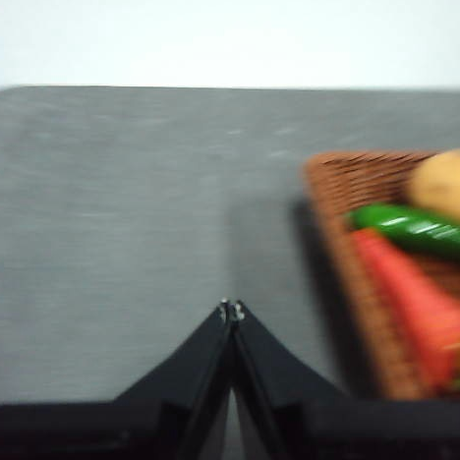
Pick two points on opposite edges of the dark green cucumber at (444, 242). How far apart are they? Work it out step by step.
True size ≈ 2.8 cm
Opposite edges: (440, 257), (451, 220)
Size in the image = sqrt((451 - 440)^2 + (257 - 220)^2) = 39 px
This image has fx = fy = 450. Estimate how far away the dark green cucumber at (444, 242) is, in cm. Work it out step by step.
Depth = focal length * true size / size in the image = 450 * 2.8 / 39 = 32.3 cm
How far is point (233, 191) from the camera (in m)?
0.44
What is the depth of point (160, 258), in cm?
34.5
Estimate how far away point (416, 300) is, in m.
0.26
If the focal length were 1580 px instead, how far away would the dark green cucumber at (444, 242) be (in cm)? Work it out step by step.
Depth = focal length * true size / size in the image = 1580 * 2.8 / 39 = 113.4 cm
